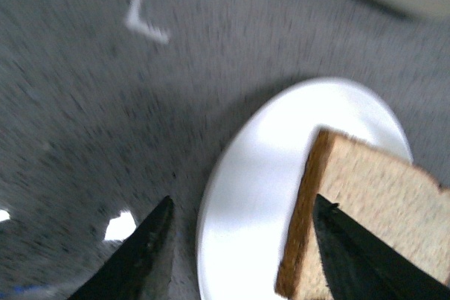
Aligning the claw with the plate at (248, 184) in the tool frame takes 1.0cm right and 3.2cm down.
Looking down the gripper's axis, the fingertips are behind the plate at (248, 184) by 5.5cm.
